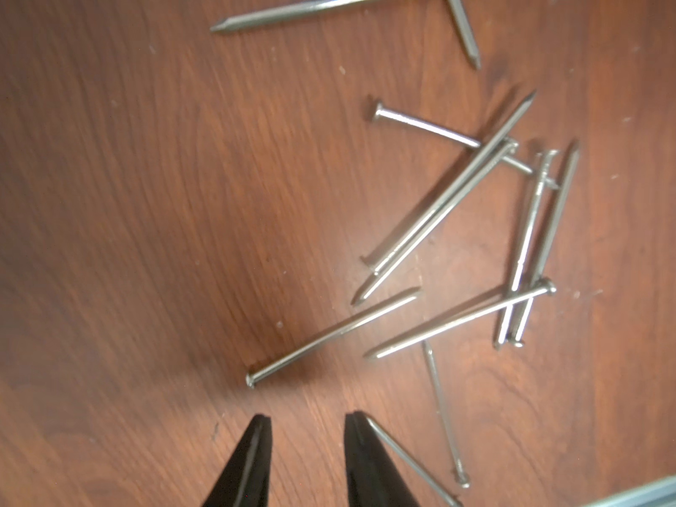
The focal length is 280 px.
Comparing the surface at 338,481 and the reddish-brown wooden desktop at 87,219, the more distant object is the surface at 338,481.
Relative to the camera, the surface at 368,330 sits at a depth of 117 millimeters.
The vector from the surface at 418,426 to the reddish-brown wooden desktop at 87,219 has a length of 155 millimeters.
